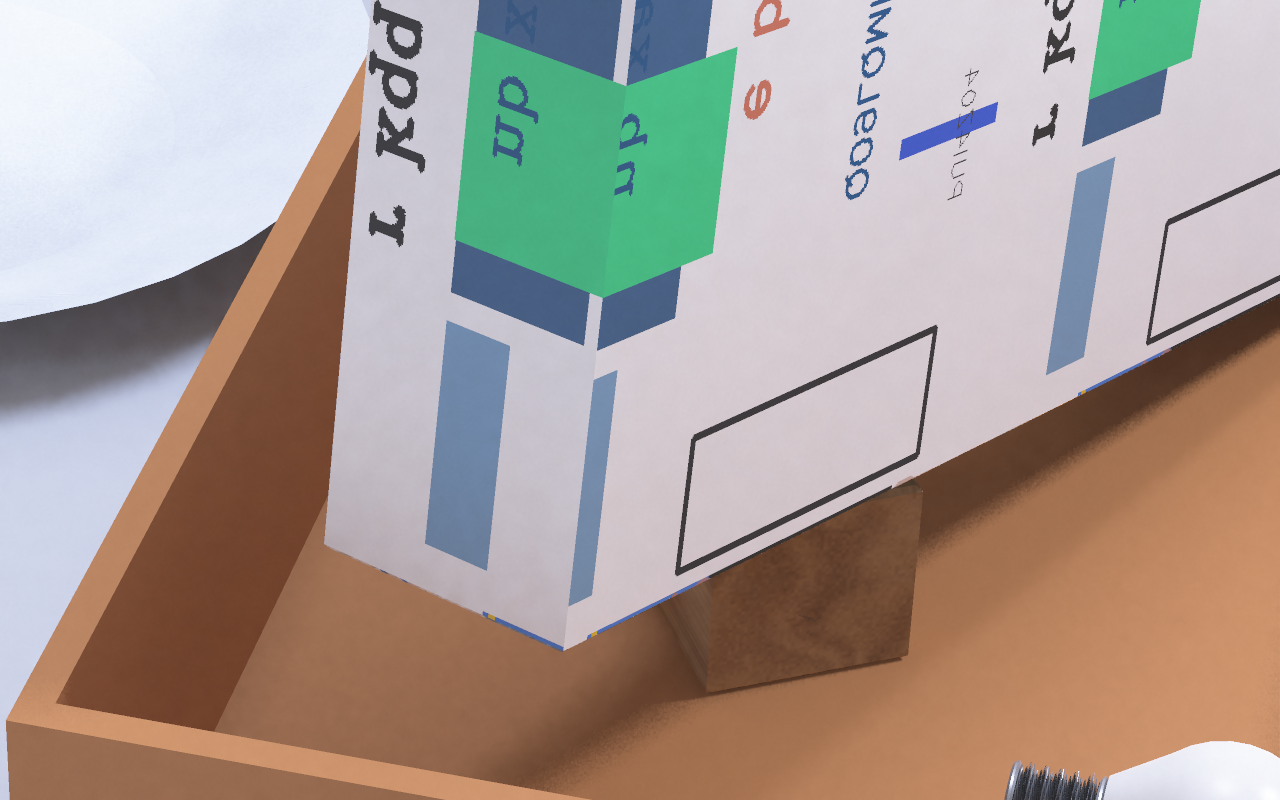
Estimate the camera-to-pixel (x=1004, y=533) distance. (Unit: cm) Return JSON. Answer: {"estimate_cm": 92.9}
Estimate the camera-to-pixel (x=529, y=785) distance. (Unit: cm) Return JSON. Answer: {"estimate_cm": 86.1}
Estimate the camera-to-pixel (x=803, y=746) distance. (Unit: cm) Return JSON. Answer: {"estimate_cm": 87.3}
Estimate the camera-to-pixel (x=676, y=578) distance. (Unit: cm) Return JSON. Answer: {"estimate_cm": 80.1}
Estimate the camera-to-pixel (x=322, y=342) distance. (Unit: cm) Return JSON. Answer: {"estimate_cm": 90.4}
